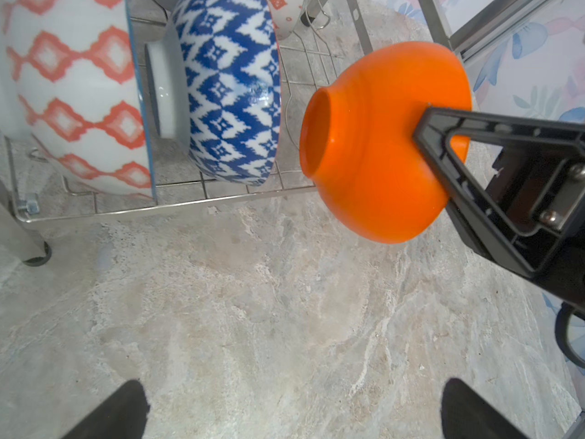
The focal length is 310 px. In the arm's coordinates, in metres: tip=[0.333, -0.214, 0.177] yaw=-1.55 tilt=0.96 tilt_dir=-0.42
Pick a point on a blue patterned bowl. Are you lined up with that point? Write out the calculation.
Blue patterned bowl: at (223, 24)
Spot straight below the gripper: (181, 364)
Error right in the image ≈ -0.029 m (measured in the arm's xy plane; from this camera angle, the point appears right of the landing spot)
Error up in the image ≈ 0.145 m
Image right, in the arm's axes = (cos(yaw), sin(yaw)) = (cos(-1.55), sin(-1.55)) = (0.021, -1.000)
Image up, in the arm's axes = (-sin(yaw), cos(yaw)) = (1.000, 0.021)
Move = error right × image right + error up × image up = -0.029 × (0.021, -1.000) + 0.145 × (1.000, 0.021) = (0.144, 0.032) m
Goal = tip + move = (0.333, -0.214) + (0.144, 0.032) = (0.477, -0.182) m
Distance to move = √(0.144² + 0.032²) = 0.148 m
Lined up (within 0.02 m)? 0.148 ≥ 0.02, so no
